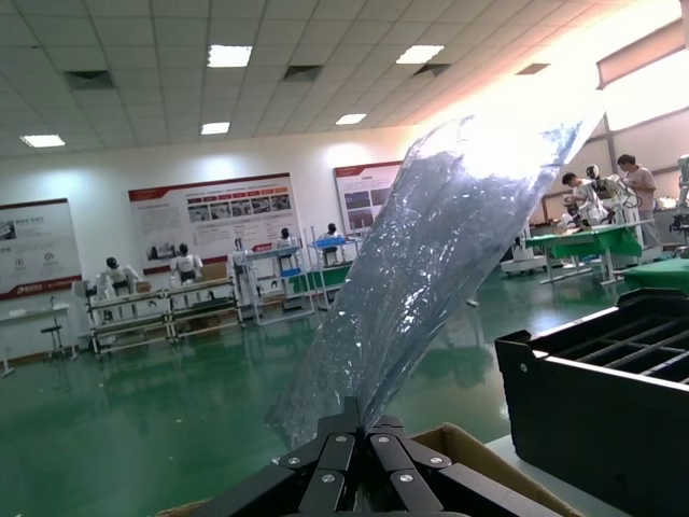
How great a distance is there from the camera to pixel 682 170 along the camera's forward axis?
5.08 meters

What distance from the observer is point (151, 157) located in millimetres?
7143

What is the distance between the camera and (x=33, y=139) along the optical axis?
19.940 feet

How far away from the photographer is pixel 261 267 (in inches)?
255.59

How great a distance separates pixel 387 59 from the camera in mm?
5733

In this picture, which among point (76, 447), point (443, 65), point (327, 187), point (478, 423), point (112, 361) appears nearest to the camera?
point (478, 423)

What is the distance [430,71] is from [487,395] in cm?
528.2

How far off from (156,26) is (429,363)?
4.11 meters

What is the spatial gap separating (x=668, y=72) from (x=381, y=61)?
13.075 ft

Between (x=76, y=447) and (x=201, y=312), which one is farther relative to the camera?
(x=201, y=312)

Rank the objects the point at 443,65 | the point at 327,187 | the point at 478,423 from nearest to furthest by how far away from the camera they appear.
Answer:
1. the point at 478,423
2. the point at 443,65
3. the point at 327,187

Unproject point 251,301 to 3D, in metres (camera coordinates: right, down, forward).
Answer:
(-1.322, 0.650, 6.202)

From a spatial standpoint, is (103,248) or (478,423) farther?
(103,248)

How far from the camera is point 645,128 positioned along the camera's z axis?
6.09 m

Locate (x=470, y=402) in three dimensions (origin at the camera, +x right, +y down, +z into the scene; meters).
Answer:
(0.771, 0.867, 2.508)

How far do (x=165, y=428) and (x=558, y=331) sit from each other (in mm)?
2909

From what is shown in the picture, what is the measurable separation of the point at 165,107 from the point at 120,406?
13.755ft

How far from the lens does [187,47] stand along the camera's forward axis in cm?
463.2

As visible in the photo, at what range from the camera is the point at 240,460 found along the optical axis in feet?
7.28

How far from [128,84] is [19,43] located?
1196 mm

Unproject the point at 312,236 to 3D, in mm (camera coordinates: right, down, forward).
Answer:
(-519, -363, 7623)

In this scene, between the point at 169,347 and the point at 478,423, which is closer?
the point at 478,423

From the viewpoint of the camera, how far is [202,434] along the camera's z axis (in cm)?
264.4
